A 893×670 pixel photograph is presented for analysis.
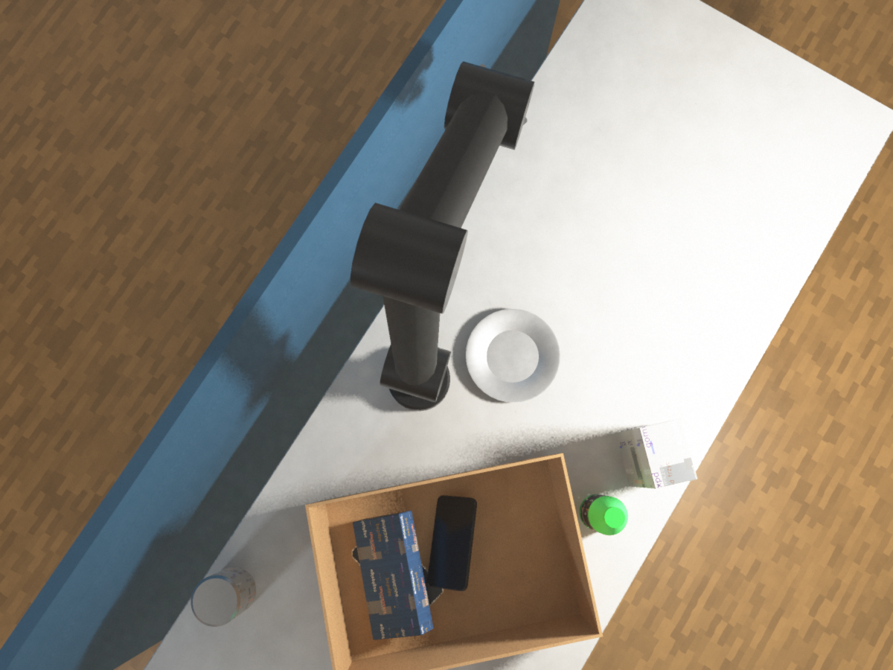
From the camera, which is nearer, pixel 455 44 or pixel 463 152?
pixel 463 152

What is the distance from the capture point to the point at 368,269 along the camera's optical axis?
711 millimetres

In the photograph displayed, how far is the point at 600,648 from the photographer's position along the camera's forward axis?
6.405ft

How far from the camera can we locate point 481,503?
1.355 meters

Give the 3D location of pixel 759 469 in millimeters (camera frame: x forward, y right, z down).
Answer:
(2018, 763, 328)

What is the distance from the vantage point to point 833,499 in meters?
2.007

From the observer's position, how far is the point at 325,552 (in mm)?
1261

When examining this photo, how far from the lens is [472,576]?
1336 mm

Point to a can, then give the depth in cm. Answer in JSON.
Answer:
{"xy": [222, 596], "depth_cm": 122.8}

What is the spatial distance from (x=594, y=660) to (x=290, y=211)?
132.6 cm

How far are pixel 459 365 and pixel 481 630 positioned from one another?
42.9 cm

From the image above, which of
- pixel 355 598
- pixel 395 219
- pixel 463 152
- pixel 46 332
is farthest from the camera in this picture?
pixel 46 332

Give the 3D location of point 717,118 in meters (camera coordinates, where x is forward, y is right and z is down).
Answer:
(1.464, 0.480, -0.382)

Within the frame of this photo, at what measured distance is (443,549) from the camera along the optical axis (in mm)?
1318

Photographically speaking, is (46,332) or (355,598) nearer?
(355,598)

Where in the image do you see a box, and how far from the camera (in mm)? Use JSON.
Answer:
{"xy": [393, 576], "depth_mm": 1277}

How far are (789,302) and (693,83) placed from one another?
16.65 inches

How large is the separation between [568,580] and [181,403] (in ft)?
2.222

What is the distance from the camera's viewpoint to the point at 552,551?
4.405 ft
